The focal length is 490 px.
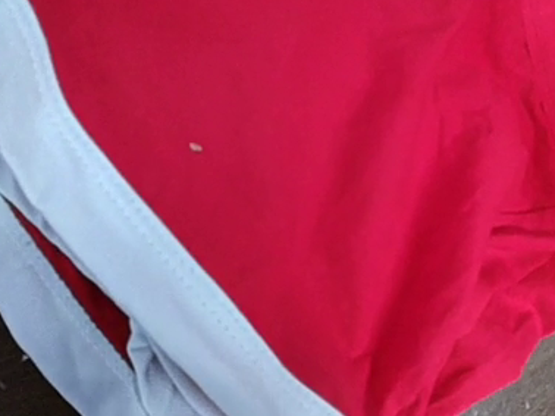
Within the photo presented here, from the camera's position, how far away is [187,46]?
0.119 meters

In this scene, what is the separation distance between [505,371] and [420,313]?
0.147 ft

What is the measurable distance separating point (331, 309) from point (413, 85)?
66 millimetres

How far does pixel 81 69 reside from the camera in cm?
10.9

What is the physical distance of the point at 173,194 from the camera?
0.378 ft

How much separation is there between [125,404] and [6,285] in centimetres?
4.2

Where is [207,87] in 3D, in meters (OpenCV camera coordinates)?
(-0.018, -0.030, 0.120)

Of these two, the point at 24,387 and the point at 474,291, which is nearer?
the point at 24,387

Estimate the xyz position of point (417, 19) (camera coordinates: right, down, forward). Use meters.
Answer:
(0.042, -0.058, 0.139)

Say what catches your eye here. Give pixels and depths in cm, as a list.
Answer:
- pale waistband [59, 181]: 9.5 cm

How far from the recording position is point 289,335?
0.119 metres

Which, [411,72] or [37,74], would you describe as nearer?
[37,74]

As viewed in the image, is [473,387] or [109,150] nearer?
[109,150]

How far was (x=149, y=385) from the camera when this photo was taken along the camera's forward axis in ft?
0.370

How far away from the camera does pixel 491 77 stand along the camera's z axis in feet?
0.487

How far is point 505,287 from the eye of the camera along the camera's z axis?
0.149 m

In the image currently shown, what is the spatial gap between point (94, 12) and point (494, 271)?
0.137 metres

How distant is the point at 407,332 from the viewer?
125 mm
